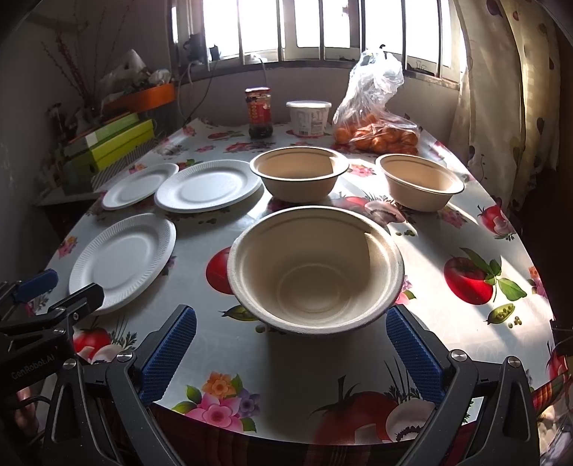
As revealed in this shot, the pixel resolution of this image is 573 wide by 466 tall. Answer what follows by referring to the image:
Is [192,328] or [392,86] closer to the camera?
[192,328]

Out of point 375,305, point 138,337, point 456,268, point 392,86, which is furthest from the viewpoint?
point 392,86

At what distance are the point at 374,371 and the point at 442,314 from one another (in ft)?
0.280

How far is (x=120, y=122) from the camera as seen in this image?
52.6 cm

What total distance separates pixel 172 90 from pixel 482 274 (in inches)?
39.93

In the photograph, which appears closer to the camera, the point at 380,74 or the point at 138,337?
the point at 138,337

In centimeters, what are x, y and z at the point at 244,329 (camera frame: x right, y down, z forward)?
(-3.4, 7.7, 17.1)

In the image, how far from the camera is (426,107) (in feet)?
1.965

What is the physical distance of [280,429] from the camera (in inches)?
4.22

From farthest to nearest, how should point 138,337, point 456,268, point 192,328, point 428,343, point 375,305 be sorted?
point 456,268 → point 138,337 → point 375,305 → point 192,328 → point 428,343

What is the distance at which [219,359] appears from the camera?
0.150 meters

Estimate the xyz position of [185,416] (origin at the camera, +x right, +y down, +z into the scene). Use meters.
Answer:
(-0.071, 0.127, 0.110)

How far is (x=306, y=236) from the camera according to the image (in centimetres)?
21.9

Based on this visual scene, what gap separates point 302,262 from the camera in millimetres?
218

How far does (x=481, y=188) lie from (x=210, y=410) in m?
0.489

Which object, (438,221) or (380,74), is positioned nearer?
(438,221)

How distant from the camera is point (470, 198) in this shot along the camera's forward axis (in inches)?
12.05

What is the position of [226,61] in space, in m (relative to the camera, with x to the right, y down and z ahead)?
(-0.222, -0.631, 0.647)

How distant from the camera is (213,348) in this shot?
0.517 ft

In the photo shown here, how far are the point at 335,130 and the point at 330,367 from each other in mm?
485

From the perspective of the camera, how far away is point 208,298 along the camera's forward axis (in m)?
0.196

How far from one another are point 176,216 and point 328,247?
221 millimetres

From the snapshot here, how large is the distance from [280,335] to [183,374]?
84 millimetres
